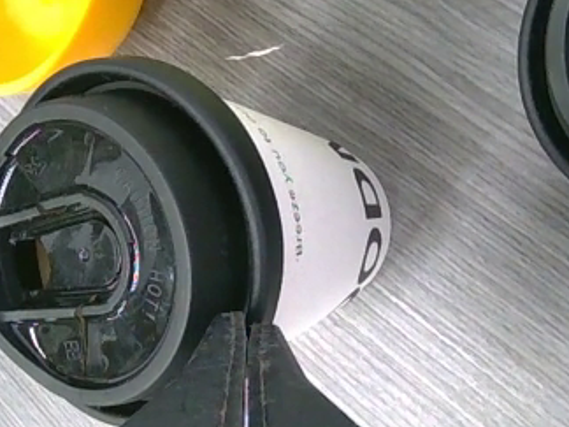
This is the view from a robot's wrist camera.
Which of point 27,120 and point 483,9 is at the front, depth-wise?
Point 27,120
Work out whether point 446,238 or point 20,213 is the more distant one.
Point 446,238
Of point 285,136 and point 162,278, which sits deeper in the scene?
Point 285,136
